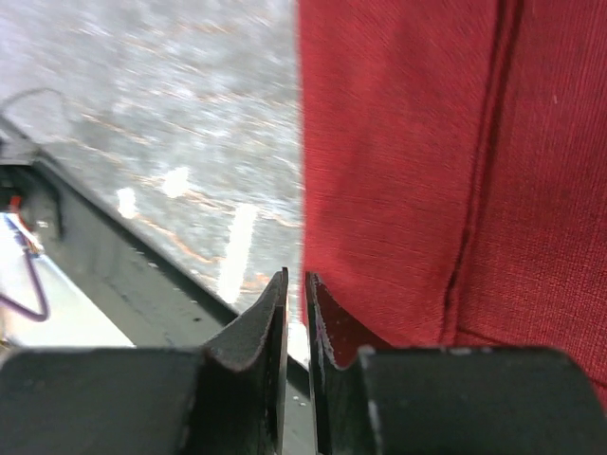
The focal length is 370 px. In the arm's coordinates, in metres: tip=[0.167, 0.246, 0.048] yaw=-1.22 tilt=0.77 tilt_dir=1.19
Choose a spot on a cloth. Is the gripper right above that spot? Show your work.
Cloth: at (456, 114)
Spot straight below the gripper: (334, 253)
Gap right in the image ≈ 0.045 m
Gap up in the image ≈ 0.064 m
Image right, in the arm's axes = (cos(yaw), sin(yaw)) = (cos(-1.22), sin(-1.22)) = (0.344, -0.939)
Image up, in the arm's axes = (-sin(yaw), cos(yaw)) = (0.939, 0.344)
Move = gap right × image right + gap up × image up = 0.045 × (0.344, -0.939) + 0.064 × (0.939, 0.344) = (0.076, -0.020) m
Goal = tip + move = (0.167, 0.246) + (0.076, -0.020) = (0.243, 0.226) m
Distance to move = √(0.076² + (-0.020)²) = 0.079 m
Lined up (within 0.02 m)? 0.079 ≥ 0.02, so no
